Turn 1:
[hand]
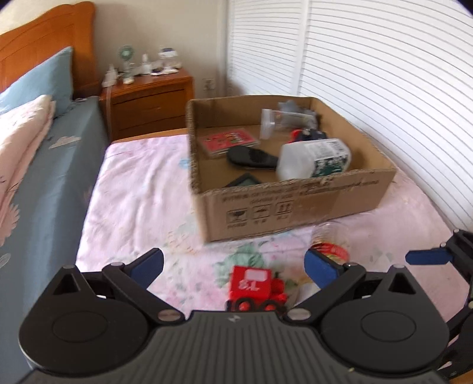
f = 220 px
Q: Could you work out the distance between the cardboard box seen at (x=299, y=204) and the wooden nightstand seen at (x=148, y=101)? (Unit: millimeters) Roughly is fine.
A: 996 mm
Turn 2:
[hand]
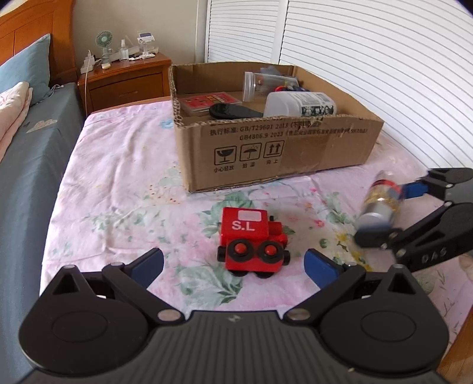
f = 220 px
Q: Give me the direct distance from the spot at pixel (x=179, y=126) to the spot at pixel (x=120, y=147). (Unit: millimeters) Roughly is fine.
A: 153 mm
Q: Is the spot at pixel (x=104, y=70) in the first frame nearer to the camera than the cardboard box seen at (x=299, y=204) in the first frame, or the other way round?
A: the cardboard box seen at (x=299, y=204) in the first frame
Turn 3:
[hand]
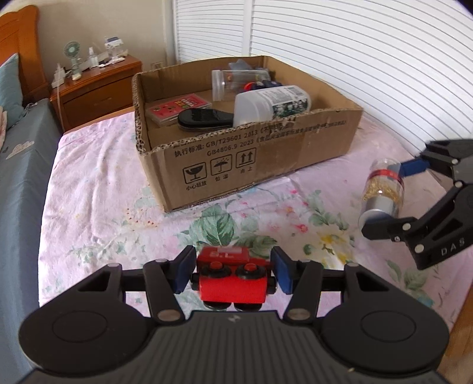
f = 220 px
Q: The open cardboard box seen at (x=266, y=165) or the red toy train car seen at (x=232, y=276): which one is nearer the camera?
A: the red toy train car
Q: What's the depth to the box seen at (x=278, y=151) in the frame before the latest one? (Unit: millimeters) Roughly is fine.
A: 207 mm
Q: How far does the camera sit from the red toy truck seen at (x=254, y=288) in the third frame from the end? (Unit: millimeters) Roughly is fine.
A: 175 mm
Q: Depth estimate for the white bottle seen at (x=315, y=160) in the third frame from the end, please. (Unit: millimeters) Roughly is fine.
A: 228 mm
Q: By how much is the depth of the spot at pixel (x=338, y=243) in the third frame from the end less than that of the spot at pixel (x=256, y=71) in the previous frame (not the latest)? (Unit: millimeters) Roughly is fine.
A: 181 mm
